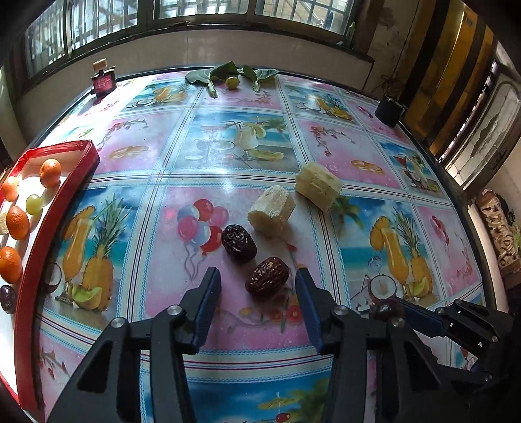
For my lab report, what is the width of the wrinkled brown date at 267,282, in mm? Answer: 30 mm
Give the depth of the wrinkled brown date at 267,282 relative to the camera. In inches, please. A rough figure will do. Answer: 5 in
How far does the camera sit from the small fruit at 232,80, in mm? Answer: 292 mm
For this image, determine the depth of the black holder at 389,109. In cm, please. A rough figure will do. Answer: 31 cm
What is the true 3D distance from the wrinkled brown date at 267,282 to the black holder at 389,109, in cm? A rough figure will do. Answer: 44 cm
